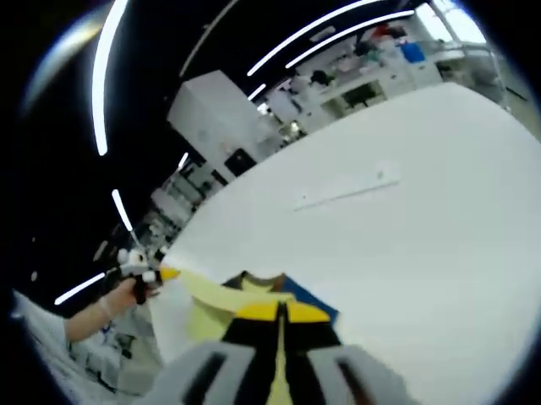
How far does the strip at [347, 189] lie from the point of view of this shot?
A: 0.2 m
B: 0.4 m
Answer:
B
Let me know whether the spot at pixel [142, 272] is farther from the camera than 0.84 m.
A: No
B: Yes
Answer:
A
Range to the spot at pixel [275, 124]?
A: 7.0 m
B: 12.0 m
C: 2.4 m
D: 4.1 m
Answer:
C
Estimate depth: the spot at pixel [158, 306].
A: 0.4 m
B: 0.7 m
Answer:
B
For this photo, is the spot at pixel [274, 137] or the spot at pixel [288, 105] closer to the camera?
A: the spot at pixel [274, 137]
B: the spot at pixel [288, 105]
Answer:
B
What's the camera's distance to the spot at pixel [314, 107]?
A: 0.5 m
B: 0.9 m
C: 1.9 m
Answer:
C
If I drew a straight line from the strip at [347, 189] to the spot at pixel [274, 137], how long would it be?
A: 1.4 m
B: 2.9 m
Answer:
B
